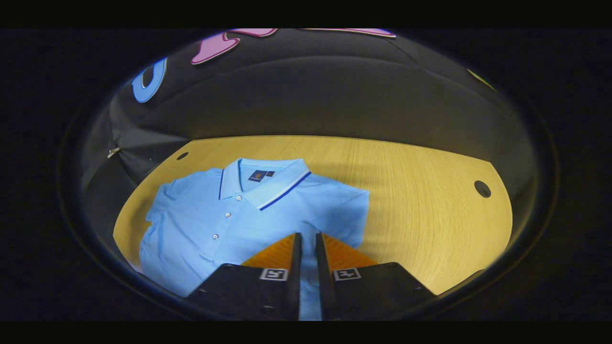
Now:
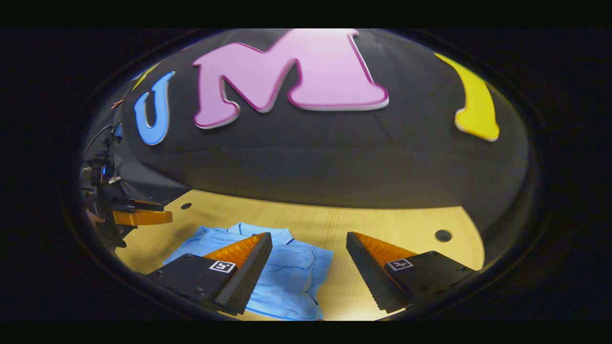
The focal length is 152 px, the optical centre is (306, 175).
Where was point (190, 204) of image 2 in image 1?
[187, 153]
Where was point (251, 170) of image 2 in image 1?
[252, 96]
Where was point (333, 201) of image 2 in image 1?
[346, 128]
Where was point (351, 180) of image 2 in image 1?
[367, 101]
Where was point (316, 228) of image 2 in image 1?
[328, 157]
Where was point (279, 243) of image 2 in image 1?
[287, 173]
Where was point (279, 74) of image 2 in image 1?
out of view
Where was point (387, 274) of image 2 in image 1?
on the gripper
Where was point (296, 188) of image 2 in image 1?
[303, 113]
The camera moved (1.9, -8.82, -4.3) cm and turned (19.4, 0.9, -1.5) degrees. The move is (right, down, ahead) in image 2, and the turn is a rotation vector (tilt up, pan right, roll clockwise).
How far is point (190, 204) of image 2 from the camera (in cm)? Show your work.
In image 1: (187, 153)
Lens distortion: too large to triangulate
Depth by eye ≈ 51.9 cm
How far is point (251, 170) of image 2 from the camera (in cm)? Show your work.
In image 1: (252, 96)
Lens distortion: too large to triangulate
Depth by eye ≈ 39.4 cm
